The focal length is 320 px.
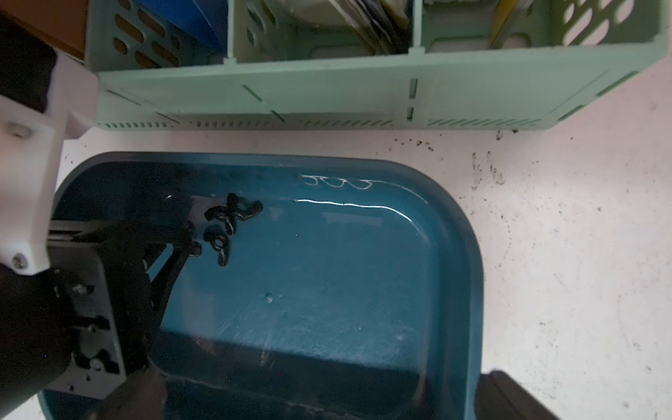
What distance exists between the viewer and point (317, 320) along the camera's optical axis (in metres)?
0.222

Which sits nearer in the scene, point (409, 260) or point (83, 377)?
point (83, 377)

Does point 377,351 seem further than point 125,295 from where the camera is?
Yes

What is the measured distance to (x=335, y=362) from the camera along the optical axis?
0.218 m

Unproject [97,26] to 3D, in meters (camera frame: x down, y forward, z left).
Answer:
(-0.089, 0.163, 0.124)

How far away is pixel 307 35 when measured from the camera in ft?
0.742

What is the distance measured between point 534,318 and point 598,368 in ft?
0.134

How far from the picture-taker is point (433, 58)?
0.129 m

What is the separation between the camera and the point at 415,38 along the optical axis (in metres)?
0.130

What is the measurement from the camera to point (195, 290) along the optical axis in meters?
0.240

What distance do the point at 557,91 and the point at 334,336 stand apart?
17.8 cm

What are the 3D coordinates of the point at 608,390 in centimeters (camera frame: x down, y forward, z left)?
(9.6, 19.1, -15.5)

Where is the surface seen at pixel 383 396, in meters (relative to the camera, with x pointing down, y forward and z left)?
(0.112, 0.212, -0.030)

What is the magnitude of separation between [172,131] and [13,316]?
16.4cm

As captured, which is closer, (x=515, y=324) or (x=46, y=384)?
(x=46, y=384)

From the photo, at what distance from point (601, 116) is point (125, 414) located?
10.14 inches

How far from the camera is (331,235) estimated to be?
0.222 m

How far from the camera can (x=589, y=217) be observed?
0.195 meters

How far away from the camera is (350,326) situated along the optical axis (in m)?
0.217

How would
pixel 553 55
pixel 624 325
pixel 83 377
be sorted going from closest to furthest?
pixel 553 55 → pixel 83 377 → pixel 624 325

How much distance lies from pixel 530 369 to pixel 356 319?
0.107 meters

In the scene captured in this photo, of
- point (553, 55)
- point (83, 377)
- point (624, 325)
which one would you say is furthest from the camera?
point (624, 325)

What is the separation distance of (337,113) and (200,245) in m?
0.137
